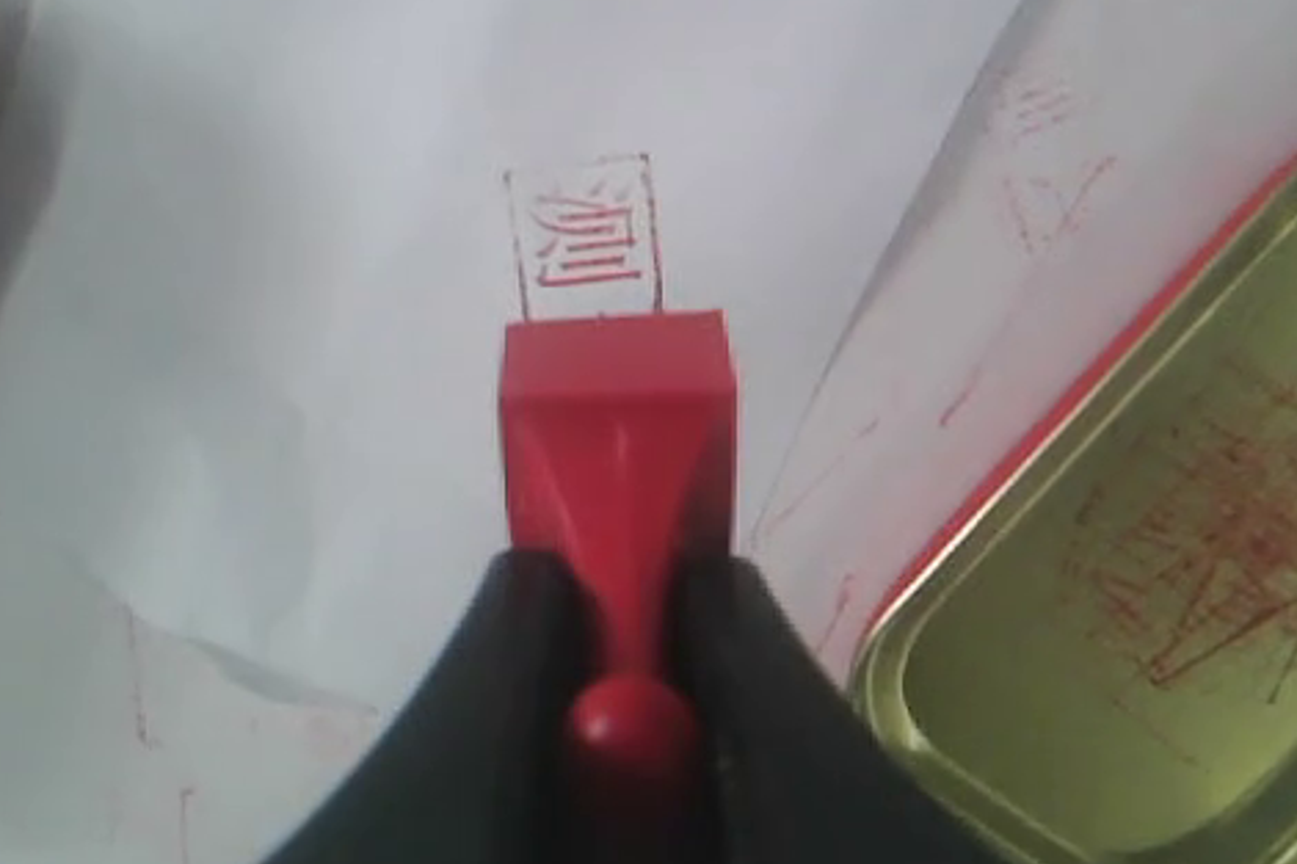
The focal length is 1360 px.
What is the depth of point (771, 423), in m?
0.20
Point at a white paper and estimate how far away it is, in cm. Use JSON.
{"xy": [382, 6], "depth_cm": 18.0}
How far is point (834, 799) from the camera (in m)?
0.08
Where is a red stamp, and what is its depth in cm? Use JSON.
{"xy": [583, 219], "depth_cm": 18.8}
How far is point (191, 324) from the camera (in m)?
0.19
